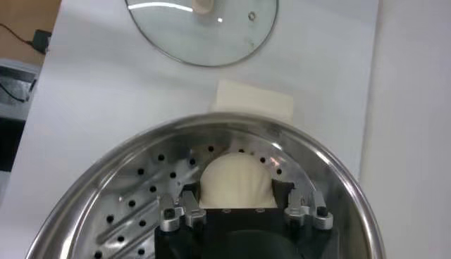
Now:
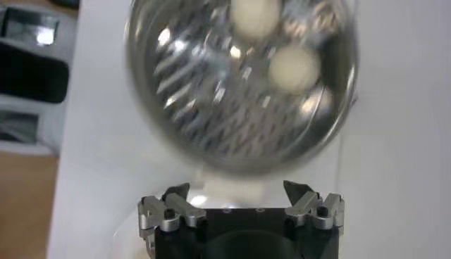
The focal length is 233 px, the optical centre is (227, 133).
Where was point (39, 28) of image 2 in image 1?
[15, 81]
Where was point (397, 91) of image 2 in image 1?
[417, 206]
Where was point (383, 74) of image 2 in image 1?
[400, 186]
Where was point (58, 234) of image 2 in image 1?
out of view
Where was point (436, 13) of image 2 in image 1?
out of view
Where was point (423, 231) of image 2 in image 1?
out of view
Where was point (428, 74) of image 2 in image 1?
out of view
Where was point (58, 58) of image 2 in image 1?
hidden
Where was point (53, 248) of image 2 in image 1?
out of view
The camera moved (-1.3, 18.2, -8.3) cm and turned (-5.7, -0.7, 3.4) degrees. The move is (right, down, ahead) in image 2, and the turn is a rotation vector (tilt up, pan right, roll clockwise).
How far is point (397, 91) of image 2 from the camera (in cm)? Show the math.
In image 1: (417, 206)
Lens distortion: small
With the camera's turn undone = (417, 206) rotated by (5.7, 0.7, -3.4) degrees = (421, 171)
Shift in y = 171 - 91 = 80 px
Pixels from centre = 171 - 133 = 38 px
Depth = (focal length * move down - pixels from centre * move ahead) / shift = (233 * 18.2 - 38 * (-8.3)) / 80 = (4240.6 - (-315.4)) / 80 = 4556 / 80 = 57.0 cm
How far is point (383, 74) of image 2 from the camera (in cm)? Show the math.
In image 1: (400, 186)
Lens distortion: small
With the camera's turn undone = (400, 186) rotated by (5.7, 0.7, -3.4) degrees = (404, 152)
Shift in y = 152 - 74 = 78 px
Pixels from centre = 152 - 133 = 19 px
Depth = (focal length * move down - pixels from centre * move ahead) / shift = (233 * 18.2 - 19 * (-8.3)) / 78 = (4240.6 - (-157.7)) / 78 = 4398.3 / 78 = 56.4 cm
